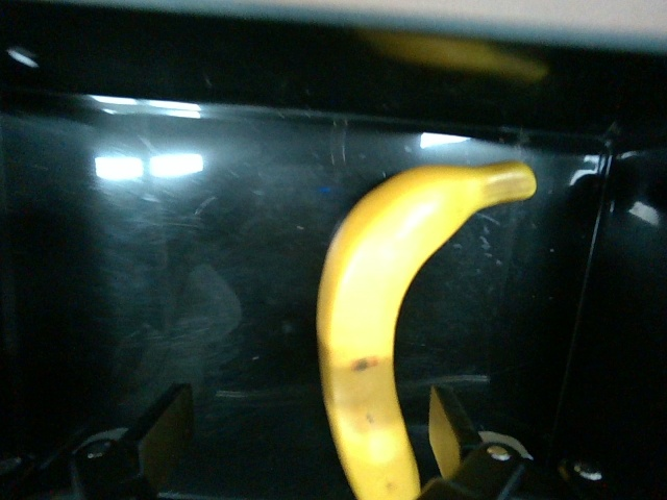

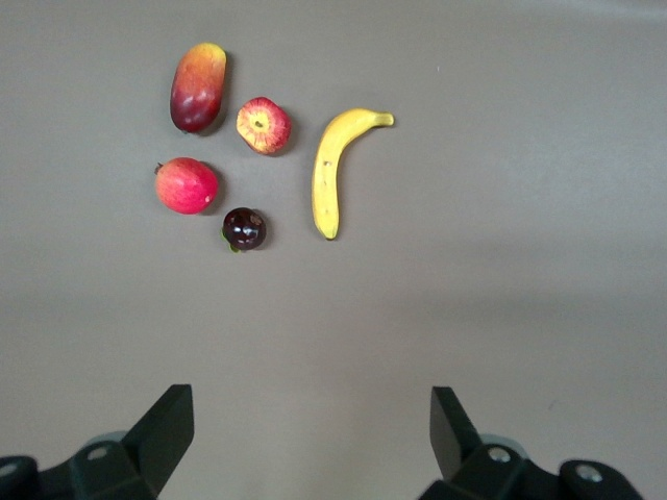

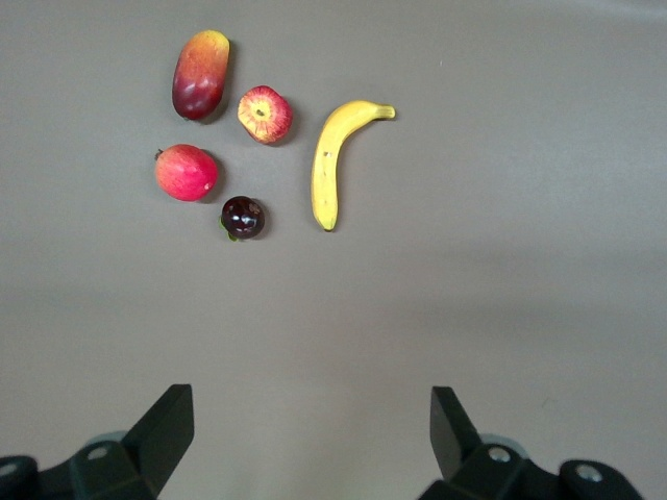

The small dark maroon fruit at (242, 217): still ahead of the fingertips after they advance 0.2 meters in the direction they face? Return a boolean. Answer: True
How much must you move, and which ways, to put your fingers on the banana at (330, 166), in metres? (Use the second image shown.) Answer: 0.002 right, 0.147 up, 0.396 forward
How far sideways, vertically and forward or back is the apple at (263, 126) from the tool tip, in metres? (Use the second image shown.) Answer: 0.085 left, 0.195 up, 0.372 forward
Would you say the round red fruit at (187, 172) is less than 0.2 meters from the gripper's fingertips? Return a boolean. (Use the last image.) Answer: False
